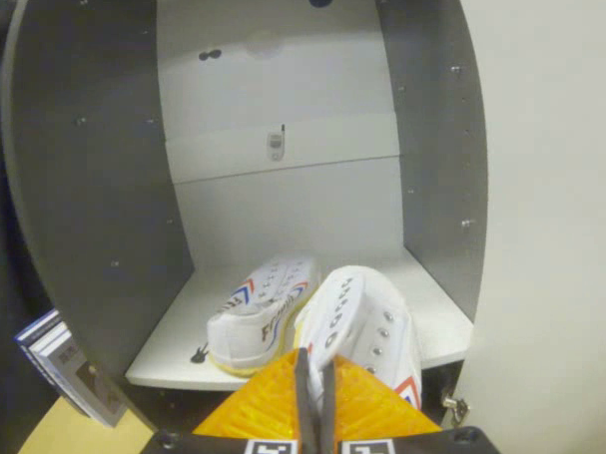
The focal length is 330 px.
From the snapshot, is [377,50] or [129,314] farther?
[377,50]

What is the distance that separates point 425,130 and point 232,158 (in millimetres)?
264

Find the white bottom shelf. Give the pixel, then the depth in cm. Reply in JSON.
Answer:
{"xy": [171, 349], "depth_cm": 28.6}

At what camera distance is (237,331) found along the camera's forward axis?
22.7 centimetres

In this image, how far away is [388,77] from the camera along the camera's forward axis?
1.373 ft

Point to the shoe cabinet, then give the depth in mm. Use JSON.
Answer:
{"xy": [92, 180], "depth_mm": 267}

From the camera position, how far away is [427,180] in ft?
1.178

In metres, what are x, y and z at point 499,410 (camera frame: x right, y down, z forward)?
(0.163, 0.180, 0.197)

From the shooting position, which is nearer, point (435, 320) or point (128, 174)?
point (435, 320)

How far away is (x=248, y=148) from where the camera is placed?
1.459ft

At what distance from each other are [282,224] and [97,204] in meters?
0.270

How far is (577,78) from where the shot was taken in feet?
0.320

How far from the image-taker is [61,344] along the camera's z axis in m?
0.406

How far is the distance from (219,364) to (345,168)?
13.34 inches

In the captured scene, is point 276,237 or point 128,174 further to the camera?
point 276,237

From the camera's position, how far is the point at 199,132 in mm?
436

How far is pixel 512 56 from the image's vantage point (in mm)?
140

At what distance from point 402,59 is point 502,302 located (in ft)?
1.123

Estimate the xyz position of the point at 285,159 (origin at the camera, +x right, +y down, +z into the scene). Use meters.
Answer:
(-0.026, -0.109, 0.451)
